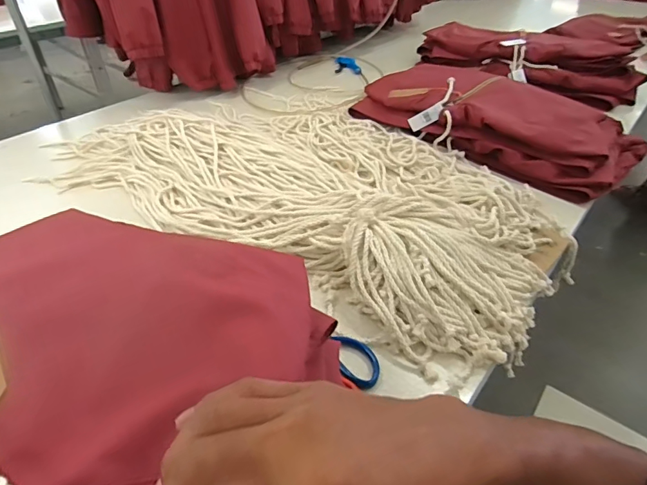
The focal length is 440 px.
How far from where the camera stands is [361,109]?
108.5 cm

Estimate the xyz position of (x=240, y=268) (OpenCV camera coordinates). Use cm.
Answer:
(-6.9, 2.1, 38.2)

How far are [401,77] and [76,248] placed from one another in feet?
3.094

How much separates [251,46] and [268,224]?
26.92 inches

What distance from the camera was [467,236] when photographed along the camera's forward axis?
0.657 metres

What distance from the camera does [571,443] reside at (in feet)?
0.955

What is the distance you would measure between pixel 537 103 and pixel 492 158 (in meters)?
0.195

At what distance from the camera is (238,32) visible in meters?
1.168

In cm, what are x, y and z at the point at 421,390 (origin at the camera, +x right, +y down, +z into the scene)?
(11.9, 17.6, 54.1)

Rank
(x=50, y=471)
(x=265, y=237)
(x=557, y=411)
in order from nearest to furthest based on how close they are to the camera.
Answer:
1. (x=50, y=471)
2. (x=265, y=237)
3. (x=557, y=411)

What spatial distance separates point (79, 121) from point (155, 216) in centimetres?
65.9

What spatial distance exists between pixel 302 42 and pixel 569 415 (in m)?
1.278

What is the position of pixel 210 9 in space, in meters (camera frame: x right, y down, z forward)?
(-0.295, -0.612, 1.122)

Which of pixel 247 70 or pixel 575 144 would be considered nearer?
pixel 575 144

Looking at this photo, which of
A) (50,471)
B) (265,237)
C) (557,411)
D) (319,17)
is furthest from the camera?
(319,17)

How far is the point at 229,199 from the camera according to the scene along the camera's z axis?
2.616 ft

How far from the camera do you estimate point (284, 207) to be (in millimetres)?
754

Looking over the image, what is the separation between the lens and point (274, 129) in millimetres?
1077

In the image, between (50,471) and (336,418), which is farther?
(50,471)

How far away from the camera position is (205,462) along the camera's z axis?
0.198m

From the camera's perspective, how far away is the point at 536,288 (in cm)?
64.0

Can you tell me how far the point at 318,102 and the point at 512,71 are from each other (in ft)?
1.918

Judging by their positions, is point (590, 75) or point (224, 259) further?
point (590, 75)
